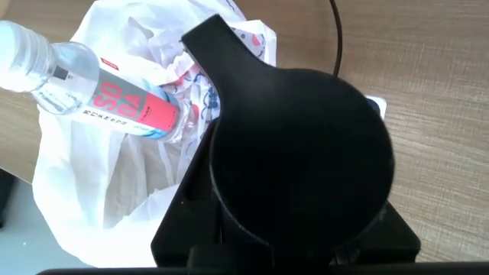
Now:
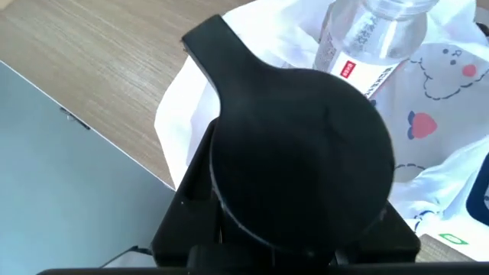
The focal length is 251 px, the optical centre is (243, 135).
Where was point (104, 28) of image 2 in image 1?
[30, 99]
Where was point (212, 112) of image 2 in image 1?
[84, 151]
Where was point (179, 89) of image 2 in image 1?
[50, 145]
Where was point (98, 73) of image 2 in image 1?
[34, 138]
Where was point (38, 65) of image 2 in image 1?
out of view
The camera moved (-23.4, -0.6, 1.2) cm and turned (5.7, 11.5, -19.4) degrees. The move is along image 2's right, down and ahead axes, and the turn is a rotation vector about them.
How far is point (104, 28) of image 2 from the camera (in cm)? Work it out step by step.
In image 1: (30, 99)
Lens distortion: small
With the camera's turn undone = (30, 99) rotated by (-5.7, -11.5, 19.4) degrees = (-40, 28)
Disparity in x = -40 − 104 = -144 px
Pixels from centre = -40 − 243 = -283 px
Depth = (focal length × move right − pixels from centre × move ahead) / disparity = (251 × (-23.4) − (-283) × 1.2) / (-144) = (-5873.4 − (-339.6)) / (-144) = -5533.8 / (-144) = 38.4 cm
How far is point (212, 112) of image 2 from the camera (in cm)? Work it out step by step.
In image 1: (84, 151)
Lens distortion: small
With the camera's turn undone = (84, 151) rotated by (-5.7, -11.5, 19.4) degrees = (3, 108)
Disparity in x = 3 − 212 = -209 px
Pixels from centre = 3 − 243 = -240 px
Depth = (focal length × move right − pixels from centre × move ahead) / disparity = (251 × (-23.4) − (-240) × 1.2) / (-209) = (-5873.4 − (-288)) / (-209) = -5585.4 / (-209) = 26.7 cm
